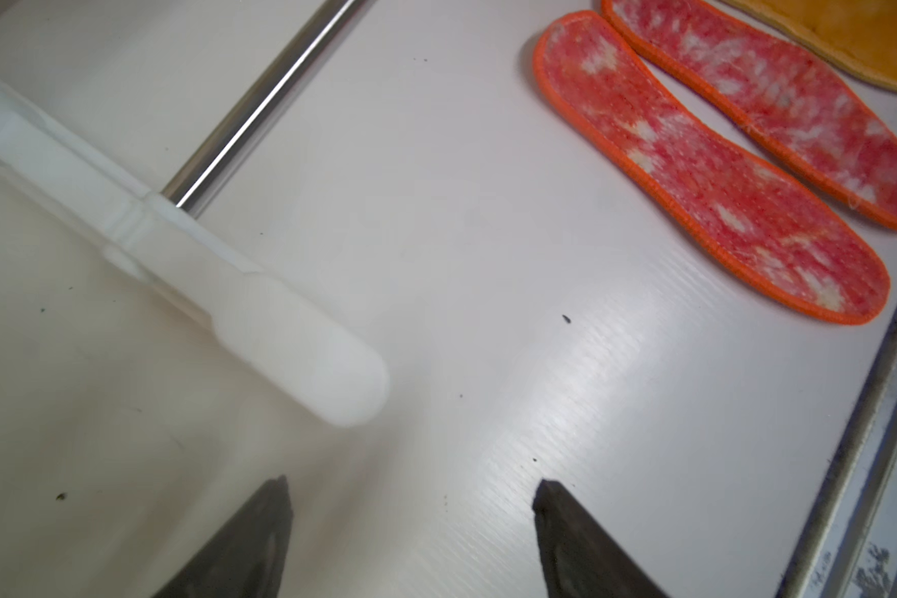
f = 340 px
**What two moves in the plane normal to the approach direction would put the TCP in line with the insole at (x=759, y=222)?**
right: 20.2 centimetres, then up: 3.9 centimetres

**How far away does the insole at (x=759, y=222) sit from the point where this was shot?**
19.8 centimetres

